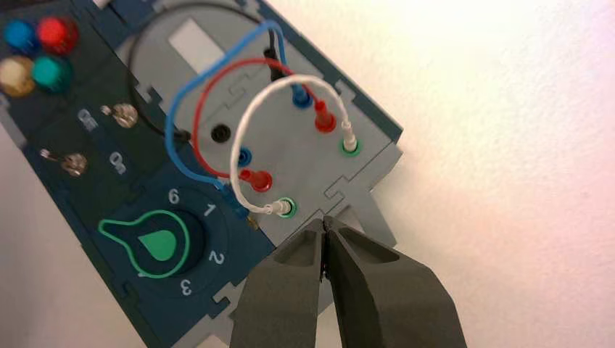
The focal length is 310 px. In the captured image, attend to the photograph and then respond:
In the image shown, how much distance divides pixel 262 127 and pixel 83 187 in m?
0.14

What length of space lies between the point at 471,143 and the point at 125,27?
0.980ft

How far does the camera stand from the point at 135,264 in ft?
0.62

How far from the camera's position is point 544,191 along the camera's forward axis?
25.0 centimetres

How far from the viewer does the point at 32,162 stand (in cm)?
24.0

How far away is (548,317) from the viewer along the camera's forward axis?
0.779ft

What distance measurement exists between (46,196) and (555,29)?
0.53 metres

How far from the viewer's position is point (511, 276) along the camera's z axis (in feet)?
0.81

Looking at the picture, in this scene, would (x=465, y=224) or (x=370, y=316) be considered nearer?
(x=370, y=316)

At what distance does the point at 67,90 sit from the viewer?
0.795 ft

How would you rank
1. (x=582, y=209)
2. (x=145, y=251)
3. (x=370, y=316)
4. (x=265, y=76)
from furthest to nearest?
(x=582, y=209)
(x=265, y=76)
(x=145, y=251)
(x=370, y=316)

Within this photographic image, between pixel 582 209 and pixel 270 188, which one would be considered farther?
pixel 582 209

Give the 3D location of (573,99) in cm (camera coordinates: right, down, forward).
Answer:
(22.3, -6.1, 25.5)

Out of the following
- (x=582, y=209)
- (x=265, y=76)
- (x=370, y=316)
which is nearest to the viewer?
(x=370, y=316)

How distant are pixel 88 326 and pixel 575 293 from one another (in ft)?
1.43

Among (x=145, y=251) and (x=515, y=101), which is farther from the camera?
(x=515, y=101)

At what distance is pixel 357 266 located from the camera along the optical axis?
0.283ft

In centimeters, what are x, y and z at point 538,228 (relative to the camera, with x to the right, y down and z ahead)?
(18.8, 4.5, 24.7)

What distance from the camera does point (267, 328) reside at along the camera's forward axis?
6.9cm

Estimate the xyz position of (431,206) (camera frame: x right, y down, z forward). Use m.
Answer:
(0.107, 0.030, 0.264)

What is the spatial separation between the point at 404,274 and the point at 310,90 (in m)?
0.15

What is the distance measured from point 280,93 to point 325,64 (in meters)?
0.04

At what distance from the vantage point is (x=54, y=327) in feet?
1.02
